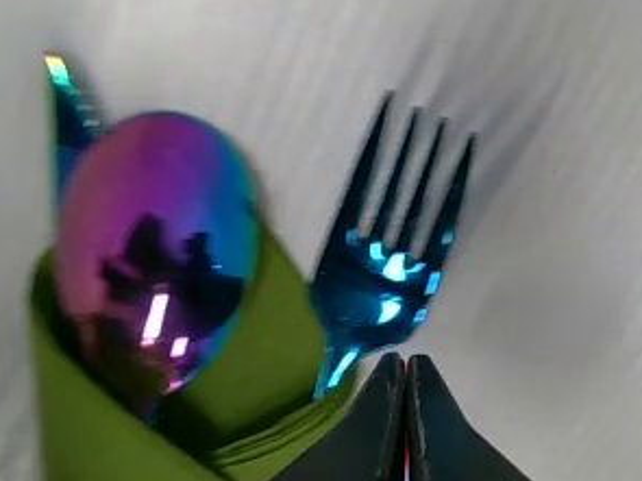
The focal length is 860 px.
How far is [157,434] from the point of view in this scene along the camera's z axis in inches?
7.57

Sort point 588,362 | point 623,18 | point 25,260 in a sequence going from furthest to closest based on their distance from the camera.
point 25,260 → point 588,362 → point 623,18

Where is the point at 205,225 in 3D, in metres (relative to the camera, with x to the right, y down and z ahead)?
(-0.022, -0.003, 0.172)

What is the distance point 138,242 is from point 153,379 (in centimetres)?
3.0

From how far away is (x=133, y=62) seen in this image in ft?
0.57

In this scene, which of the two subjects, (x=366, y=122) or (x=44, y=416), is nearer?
(x=366, y=122)

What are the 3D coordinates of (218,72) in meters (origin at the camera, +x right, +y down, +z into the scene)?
(-0.019, -0.032, 0.170)

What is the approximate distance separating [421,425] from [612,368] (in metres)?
0.07

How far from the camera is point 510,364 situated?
0.17 metres

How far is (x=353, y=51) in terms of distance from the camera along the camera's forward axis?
16.0 cm

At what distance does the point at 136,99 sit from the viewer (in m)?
0.18

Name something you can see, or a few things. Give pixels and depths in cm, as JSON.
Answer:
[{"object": "iridescent utensils", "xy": [153, 242], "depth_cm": 17.3}]

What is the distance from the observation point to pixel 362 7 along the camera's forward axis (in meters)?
0.16

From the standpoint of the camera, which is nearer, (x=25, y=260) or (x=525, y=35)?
(x=525, y=35)

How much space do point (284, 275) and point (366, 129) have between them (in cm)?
3.5

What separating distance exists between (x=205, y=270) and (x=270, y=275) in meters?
0.01

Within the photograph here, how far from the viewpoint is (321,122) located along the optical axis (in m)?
0.17

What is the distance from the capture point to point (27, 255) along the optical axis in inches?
7.71
